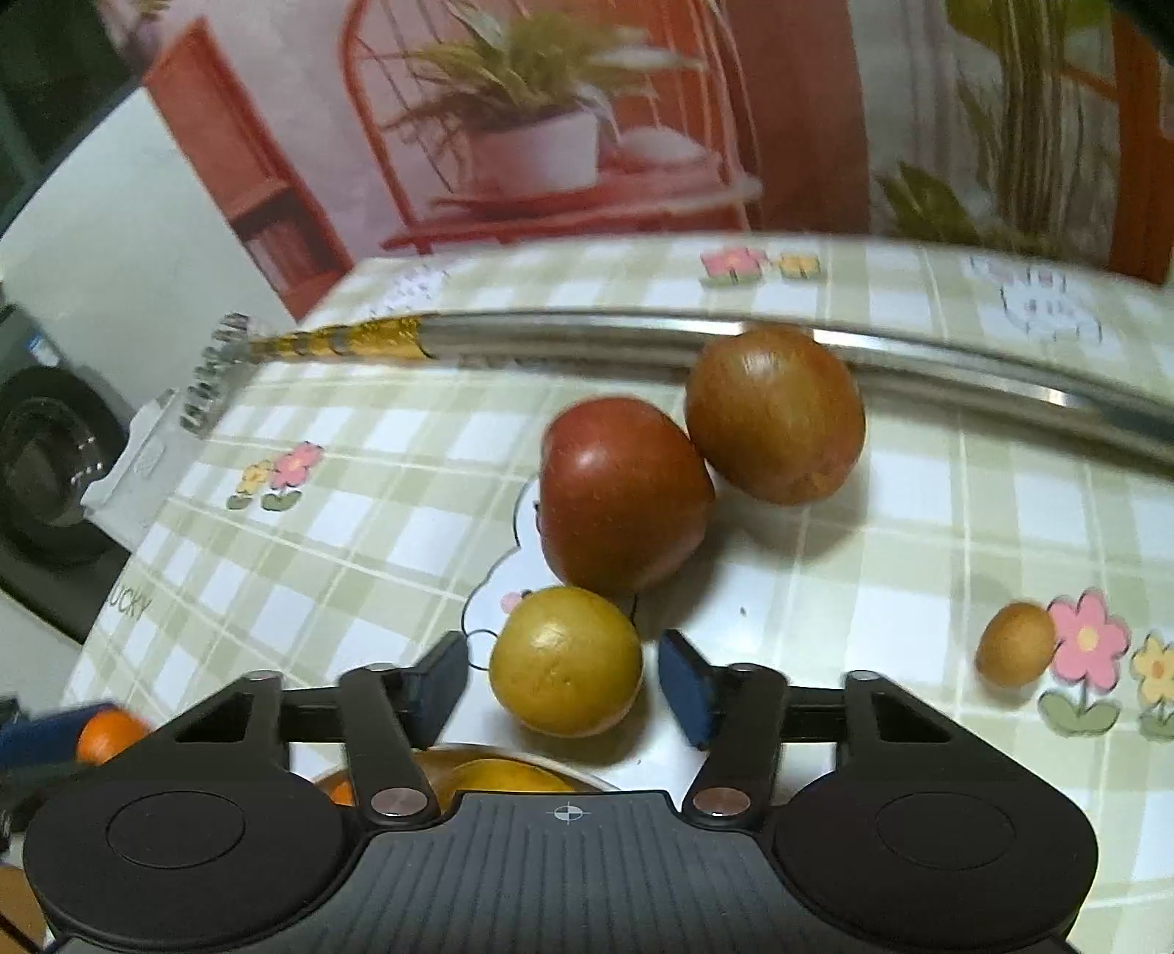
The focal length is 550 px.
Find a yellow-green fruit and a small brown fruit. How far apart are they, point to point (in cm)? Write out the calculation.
Yellow-green fruit: pixel (564, 664), depth ≈ 14.7 cm
Small brown fruit: pixel (772, 405), depth ≈ 15.7 cm
Difference in the image plane ≈ 9.8 cm
Depth difference = 15.7 - 14.7 = 1.0 cm
Straight-line distance = sqrt(difference in the image plane^2 + depth difference^2) = sqrt(9.8^2 + 1.0^2) = 9.9 cm
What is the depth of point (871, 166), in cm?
37.8
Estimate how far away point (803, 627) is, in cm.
16.9
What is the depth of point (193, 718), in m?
0.067
